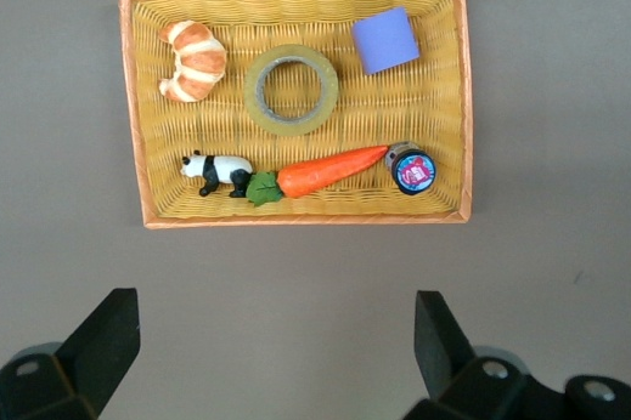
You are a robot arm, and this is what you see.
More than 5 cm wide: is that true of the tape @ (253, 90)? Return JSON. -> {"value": true}
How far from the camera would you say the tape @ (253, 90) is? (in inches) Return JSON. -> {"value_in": 22.0}
